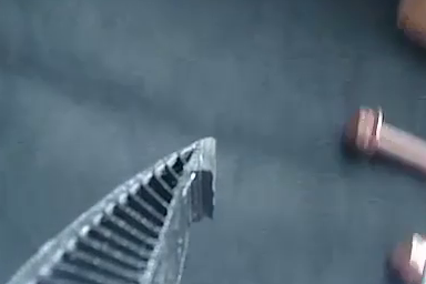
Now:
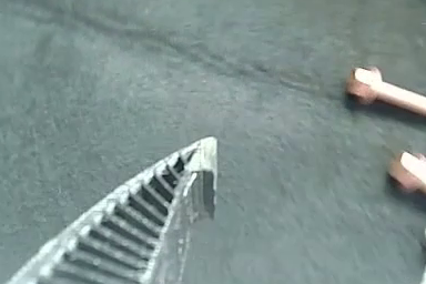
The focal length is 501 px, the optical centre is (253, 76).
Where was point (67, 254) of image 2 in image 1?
on the gripper
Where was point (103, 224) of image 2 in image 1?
on the gripper
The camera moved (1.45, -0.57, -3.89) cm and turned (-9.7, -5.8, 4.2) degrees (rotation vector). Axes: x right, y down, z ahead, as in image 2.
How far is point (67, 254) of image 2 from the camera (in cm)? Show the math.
Same point in image 1: it moves with the camera, so can't triangulate
Depth by eye ≈ 8.4 cm
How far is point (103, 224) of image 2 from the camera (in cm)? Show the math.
Same point in image 1: it moves with the camera, so can't triangulate
Depth by eye ≈ 9.2 cm
